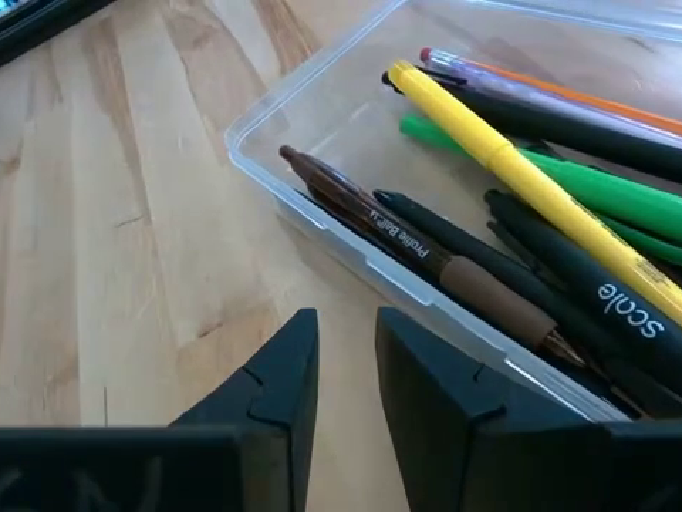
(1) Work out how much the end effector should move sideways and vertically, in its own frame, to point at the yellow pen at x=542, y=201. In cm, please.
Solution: The gripper should go 5.5 centimetres to the right and 2.4 centimetres up.
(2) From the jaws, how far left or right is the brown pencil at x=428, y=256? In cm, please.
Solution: About 2.6 centimetres to the right, I think.
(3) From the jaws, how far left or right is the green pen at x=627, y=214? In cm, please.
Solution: About 7.4 centimetres to the right, I think.
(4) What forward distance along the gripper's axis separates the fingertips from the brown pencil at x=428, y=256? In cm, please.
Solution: The brown pencil at x=428, y=256 is 4.2 centimetres ahead.
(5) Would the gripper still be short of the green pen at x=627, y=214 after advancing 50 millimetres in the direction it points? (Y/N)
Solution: N
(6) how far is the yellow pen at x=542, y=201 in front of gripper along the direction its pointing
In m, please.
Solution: Roughly 0.034 metres.
